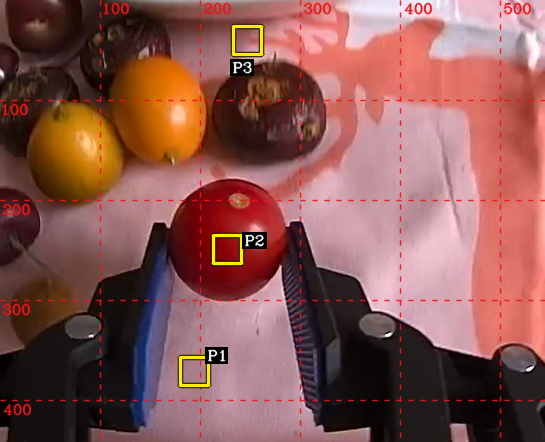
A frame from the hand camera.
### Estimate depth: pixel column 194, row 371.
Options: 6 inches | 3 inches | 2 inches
6 inches

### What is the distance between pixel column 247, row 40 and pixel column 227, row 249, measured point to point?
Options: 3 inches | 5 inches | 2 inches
5 inches

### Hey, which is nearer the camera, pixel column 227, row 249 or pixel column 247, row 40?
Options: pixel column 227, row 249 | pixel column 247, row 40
pixel column 227, row 249

